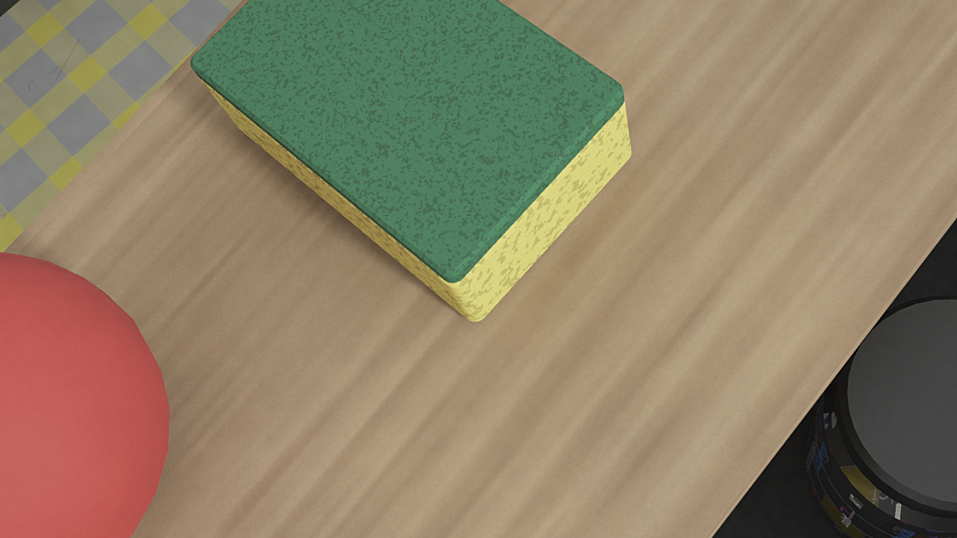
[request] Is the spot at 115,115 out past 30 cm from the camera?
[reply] Yep
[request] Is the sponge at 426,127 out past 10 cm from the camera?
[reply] Yep
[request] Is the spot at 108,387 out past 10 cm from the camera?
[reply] Yep
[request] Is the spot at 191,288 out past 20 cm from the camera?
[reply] Yep
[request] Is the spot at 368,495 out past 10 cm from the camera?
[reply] Yep
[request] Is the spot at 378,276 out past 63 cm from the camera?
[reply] Nope
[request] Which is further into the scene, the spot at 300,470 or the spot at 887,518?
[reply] The spot at 887,518
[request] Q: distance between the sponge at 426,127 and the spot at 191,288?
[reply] About 8.4 cm
